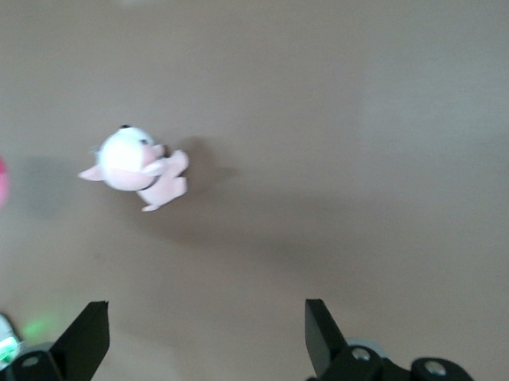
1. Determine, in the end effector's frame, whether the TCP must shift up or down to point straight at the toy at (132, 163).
up
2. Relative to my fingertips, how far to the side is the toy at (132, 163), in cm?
left: 14.8
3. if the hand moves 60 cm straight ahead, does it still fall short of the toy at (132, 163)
No
